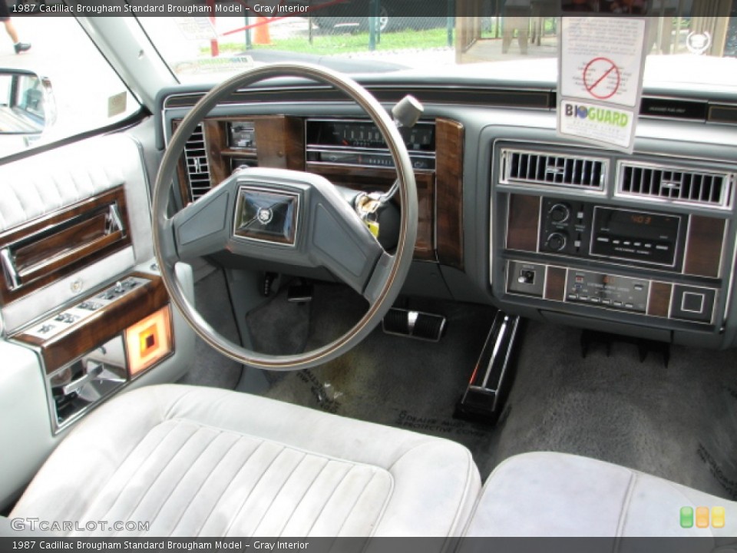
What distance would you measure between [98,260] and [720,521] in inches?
64.7

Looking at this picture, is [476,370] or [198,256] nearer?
[198,256]

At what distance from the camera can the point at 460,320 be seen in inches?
105

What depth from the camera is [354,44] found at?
7.11 ft

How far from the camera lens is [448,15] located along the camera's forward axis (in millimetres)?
1947

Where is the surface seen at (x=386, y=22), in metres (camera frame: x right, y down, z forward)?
(0.05, -0.72, 2.08)

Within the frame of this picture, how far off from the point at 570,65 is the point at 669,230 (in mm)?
584

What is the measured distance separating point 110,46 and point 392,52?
890 millimetres

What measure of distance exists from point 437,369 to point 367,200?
105 cm

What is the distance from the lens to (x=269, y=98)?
2.14m

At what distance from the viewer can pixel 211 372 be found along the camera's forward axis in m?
2.51

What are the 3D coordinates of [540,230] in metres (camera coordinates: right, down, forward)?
(0.44, -0.12, 1.89)

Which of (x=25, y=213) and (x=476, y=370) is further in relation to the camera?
(x=476, y=370)

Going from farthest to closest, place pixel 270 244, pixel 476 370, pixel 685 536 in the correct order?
pixel 476 370 → pixel 270 244 → pixel 685 536

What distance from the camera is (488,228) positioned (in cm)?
193

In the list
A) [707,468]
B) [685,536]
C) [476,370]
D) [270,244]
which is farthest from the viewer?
[476,370]

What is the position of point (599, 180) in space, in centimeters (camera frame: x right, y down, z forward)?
(54, -23, 173)

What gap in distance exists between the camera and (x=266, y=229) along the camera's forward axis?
61.3 inches

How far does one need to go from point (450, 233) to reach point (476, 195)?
0.17 metres

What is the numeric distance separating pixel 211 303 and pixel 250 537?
1403mm

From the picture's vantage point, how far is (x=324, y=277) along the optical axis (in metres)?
2.41

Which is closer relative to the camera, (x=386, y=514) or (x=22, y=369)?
(x=386, y=514)

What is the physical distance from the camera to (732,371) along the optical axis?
7.19 ft
